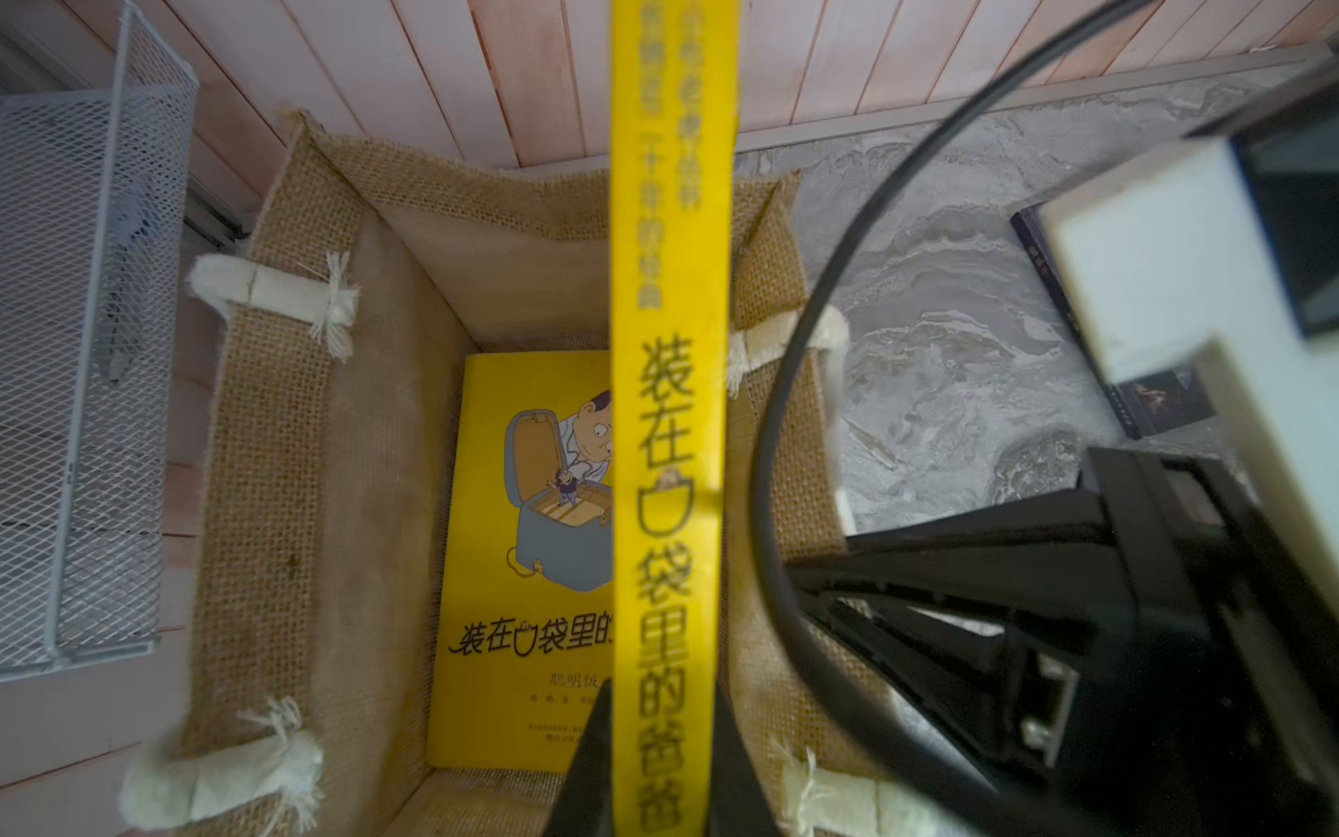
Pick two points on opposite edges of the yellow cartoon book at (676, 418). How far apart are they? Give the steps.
Real size ≈ 1.2 cm
Edge pixels: (613, 418), (725, 418)
Apparent size = 725 − 613 = 112 px
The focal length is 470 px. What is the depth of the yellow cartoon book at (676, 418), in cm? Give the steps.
Distance from the camera = focal length × real size / apparent size = 470 × 1.2 / 112 = 5.0 cm
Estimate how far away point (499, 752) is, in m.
0.229
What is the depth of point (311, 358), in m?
0.173
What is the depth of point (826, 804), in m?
0.129
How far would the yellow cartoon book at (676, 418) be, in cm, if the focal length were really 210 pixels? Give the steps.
Distance from the camera = focal length × real size / apparent size = 210 × 1.2 / 112 = 2.2 cm
